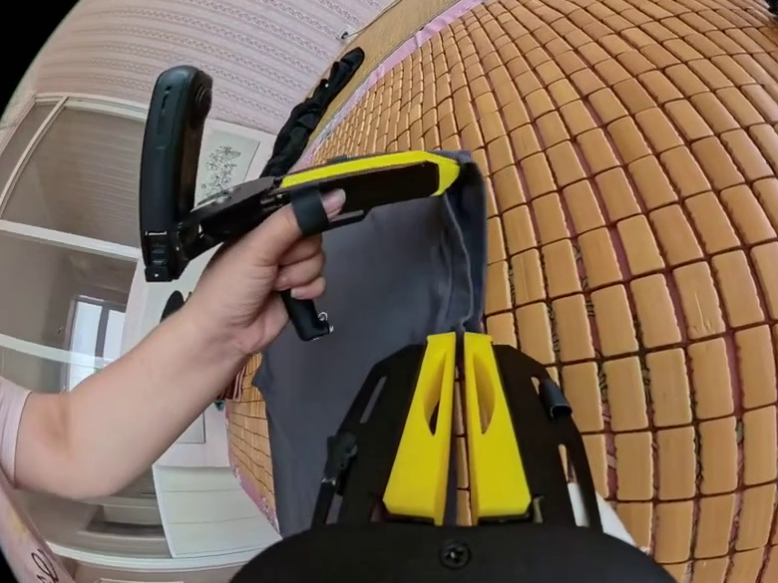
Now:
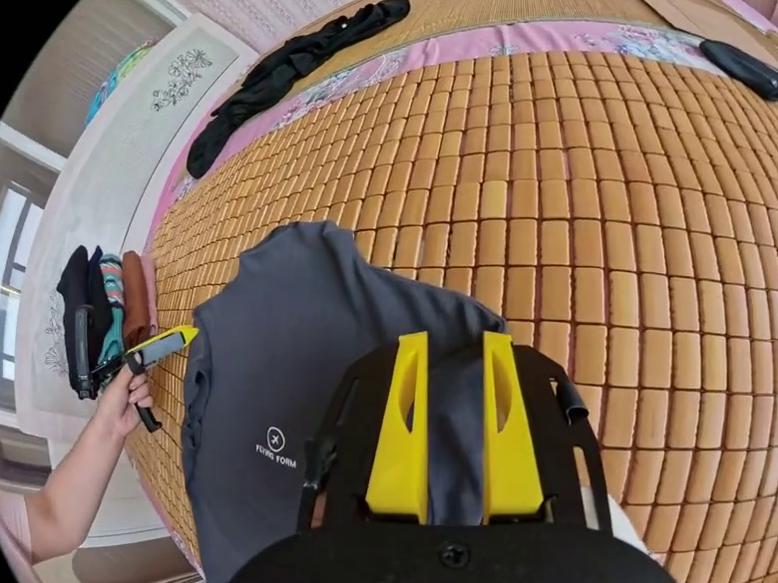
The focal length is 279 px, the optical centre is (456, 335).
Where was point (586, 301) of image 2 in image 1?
[464, 121]
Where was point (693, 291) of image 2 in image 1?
[531, 75]
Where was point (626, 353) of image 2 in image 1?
[492, 125]
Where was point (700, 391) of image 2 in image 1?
[555, 110]
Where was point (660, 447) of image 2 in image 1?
[537, 152]
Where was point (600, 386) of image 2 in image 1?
[481, 148]
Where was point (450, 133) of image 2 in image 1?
[394, 105]
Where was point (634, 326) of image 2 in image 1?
[494, 112]
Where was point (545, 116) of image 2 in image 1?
[439, 65]
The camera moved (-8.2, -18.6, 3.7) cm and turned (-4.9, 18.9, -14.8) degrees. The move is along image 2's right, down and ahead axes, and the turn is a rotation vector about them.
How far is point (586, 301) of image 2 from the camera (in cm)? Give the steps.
In image 1: (464, 121)
Lens distortion: too large to triangulate
Depth ≈ 15.0 cm
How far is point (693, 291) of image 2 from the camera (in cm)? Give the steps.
In image 1: (531, 75)
Lens distortion: too large to triangulate
Depth ≈ 13.1 cm
